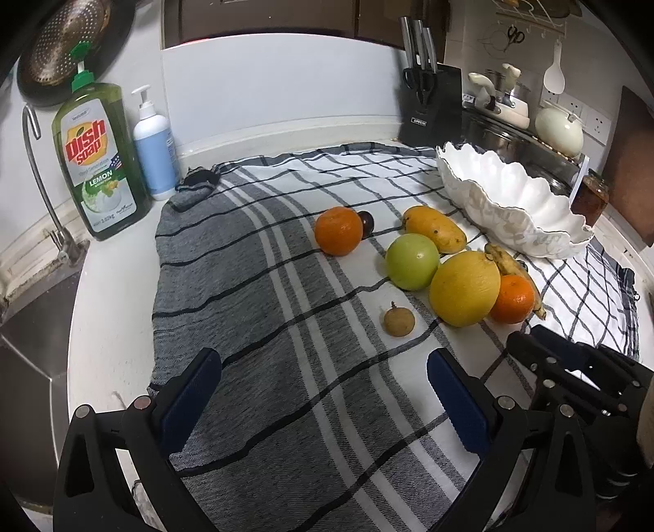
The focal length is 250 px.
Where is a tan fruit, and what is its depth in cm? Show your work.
Location: (399, 321)
Edge pixels: (392, 336), (405, 307)
Apparent size = sqrt((405 - 392)^2 + (336 - 307)^2) = 32 px
True size: about 2.4 cm
Depth = focal length * true size / apparent size = 250 * 2.4 / 32 = 18.8 cm
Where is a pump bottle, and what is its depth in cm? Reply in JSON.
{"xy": [153, 154], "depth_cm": 27.0}
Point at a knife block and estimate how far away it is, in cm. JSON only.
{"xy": [431, 102], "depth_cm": 42.1}
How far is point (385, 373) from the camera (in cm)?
16.2
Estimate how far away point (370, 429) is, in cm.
13.6
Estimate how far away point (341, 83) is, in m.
0.407
